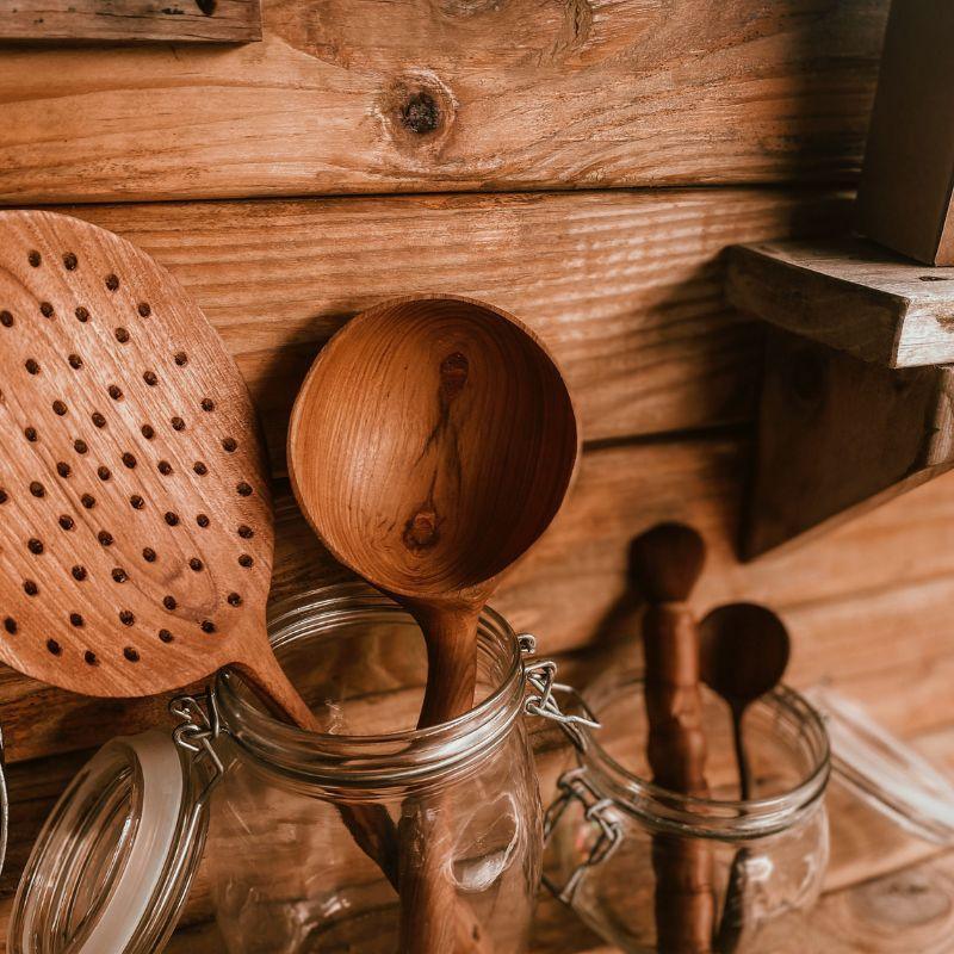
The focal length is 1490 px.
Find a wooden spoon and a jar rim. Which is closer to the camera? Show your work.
Wooden spoon: at (742, 666), depth ≈ 56.7 cm
Jar rim: at (377, 747), depth ≈ 44.9 cm
Comparison: 44.9 < 56.7
Closer to the camera: jar rim
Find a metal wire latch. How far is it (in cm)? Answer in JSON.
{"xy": [592, 815], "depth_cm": 53.8}
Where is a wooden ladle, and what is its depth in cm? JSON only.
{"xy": [432, 465], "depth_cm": 49.7}
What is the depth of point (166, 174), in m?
0.46
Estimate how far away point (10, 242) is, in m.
0.43
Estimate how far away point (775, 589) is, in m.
0.62
